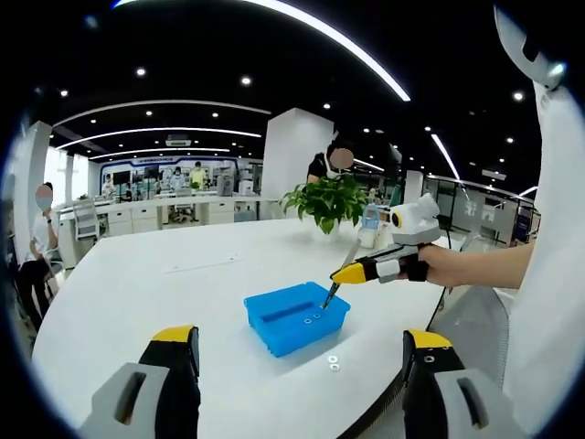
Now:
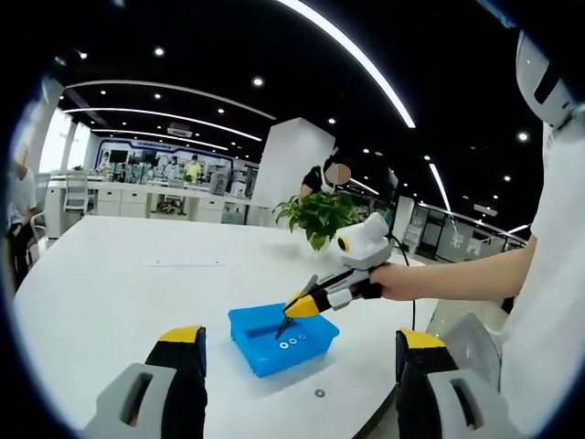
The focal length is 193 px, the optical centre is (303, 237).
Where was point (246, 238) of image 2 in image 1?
[259, 232]
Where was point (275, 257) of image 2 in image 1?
[288, 246]
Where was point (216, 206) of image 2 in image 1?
[226, 207]
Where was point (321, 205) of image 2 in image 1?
[325, 189]
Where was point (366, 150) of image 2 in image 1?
[366, 129]
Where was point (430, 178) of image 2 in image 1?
[435, 149]
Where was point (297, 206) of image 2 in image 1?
[303, 194]
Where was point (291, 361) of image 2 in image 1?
[306, 340]
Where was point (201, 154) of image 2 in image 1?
[204, 159]
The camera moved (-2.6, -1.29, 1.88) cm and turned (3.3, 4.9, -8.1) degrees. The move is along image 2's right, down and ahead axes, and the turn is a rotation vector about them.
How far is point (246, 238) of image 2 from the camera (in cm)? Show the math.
Same point in image 1: (259, 232)
Lens distortion: small
Corrected for the turn = (259, 232) rotated by (-3.3, -4.9, 8.1) degrees = (242, 236)
Shift in x = 242 - 246 = -4 px, too small to triangulate
Depth: about 95.6 cm
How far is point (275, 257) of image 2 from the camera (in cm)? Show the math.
Same point in image 1: (288, 246)
Lens distortion: small
Corrected for the turn = (288, 246) rotated by (-3.3, -4.9, 8.1) degrees = (269, 254)
Shift in x = 269 - 275 = -6 px, too small to triangulate
Depth: about 78.9 cm
